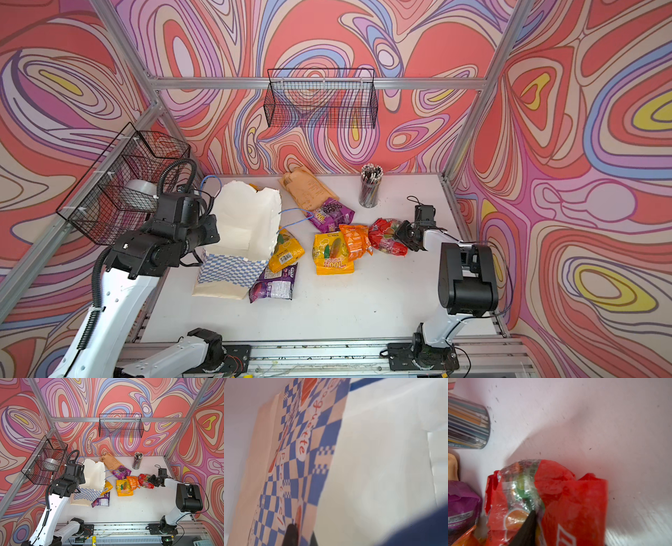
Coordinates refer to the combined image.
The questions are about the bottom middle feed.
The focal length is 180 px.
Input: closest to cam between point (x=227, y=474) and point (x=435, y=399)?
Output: point (x=435, y=399)
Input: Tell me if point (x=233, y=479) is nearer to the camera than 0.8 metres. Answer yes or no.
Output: Yes
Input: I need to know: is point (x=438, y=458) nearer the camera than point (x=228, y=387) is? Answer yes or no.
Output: Yes
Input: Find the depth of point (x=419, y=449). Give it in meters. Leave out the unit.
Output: 0.241
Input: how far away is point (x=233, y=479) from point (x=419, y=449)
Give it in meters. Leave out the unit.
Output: 0.351
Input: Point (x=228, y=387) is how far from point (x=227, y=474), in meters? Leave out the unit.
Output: 0.218
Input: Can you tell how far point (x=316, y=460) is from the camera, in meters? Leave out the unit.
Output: 0.085
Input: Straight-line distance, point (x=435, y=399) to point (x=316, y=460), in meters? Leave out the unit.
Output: 0.172
